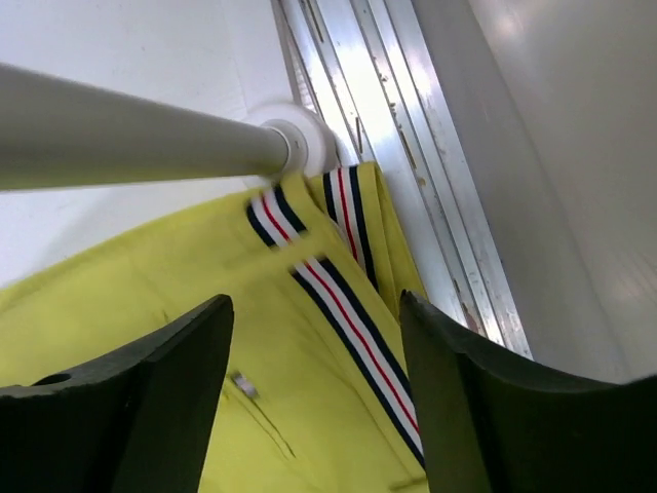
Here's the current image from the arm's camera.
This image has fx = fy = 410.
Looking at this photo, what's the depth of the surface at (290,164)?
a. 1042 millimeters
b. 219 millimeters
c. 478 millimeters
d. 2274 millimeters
b
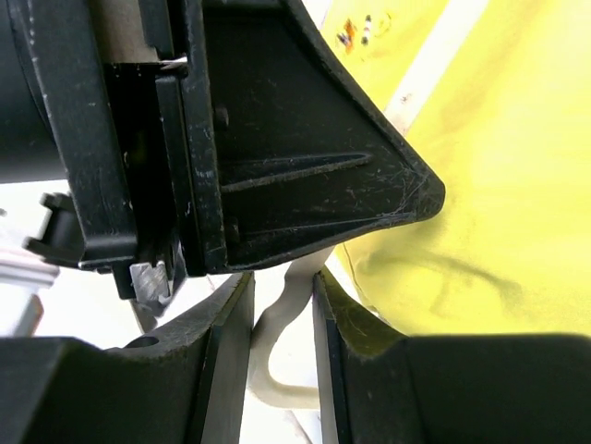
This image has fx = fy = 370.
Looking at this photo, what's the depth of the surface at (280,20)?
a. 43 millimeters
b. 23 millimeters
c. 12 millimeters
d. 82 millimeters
d
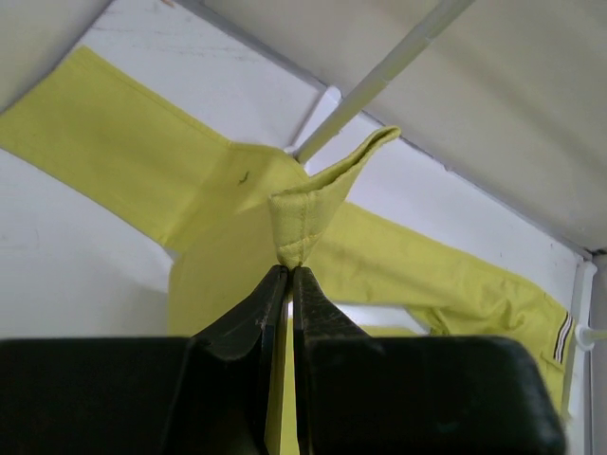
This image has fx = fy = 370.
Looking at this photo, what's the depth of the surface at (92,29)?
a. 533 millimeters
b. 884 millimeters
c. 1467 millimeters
a
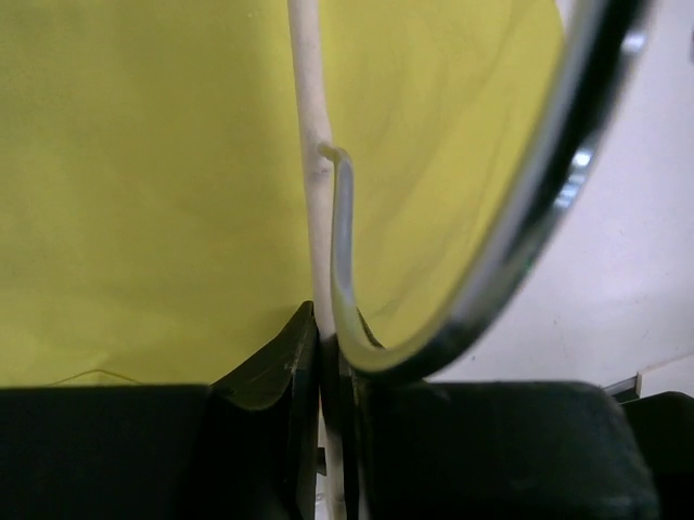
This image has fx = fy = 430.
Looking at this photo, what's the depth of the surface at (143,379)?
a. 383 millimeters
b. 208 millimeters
b
